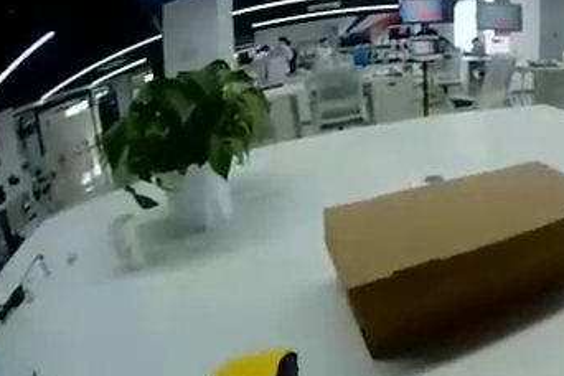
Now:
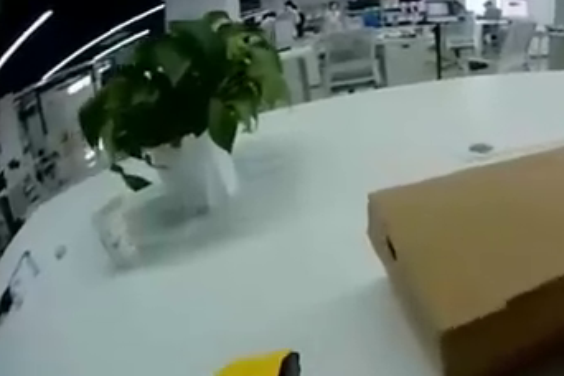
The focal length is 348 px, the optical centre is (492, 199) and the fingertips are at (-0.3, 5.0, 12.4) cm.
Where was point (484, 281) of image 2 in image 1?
[388, 261]
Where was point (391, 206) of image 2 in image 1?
[338, 217]
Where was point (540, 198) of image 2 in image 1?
[445, 210]
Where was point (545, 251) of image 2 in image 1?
[434, 243]
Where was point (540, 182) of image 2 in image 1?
[450, 198]
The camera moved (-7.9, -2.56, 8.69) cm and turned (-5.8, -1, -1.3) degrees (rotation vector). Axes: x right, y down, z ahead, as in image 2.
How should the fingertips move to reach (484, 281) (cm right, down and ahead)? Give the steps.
Match in image 1: (388, 261)
Lens distortion: too large to triangulate
Depth by eye ≈ 19.2 cm
Right of the camera = (x − centre x) × depth ÷ focal length = (484 − 492) × 19.2 ÷ 348 = -0.4 cm
Down from the camera = (y − centre y) × depth ÷ focal length = (281 − 199) × 19.2 ÷ 348 = 4.5 cm
Offset = (right, down, depth) − fingertips = (-0.4, 4.5, 19.2) − (-0.3, 5.0, 12.4) = (-0.1, -0.5, 6.8) cm
Between the fingers? no
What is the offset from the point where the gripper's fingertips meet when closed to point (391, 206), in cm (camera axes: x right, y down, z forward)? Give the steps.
Match in image 1: (338, 217)
Lens distortion: too large to triangulate
Depth by eye ≈ 25.8 cm
Right of the camera ≈ -7.7 cm
Down from the camera ≈ 0.6 cm
Offset = (right, down, depth) − fingertips = (-7.7, 0.6, 25.8) − (-0.3, 5.0, 12.4) = (-7.4, -4.4, 13.4) cm
Between the fingers? no
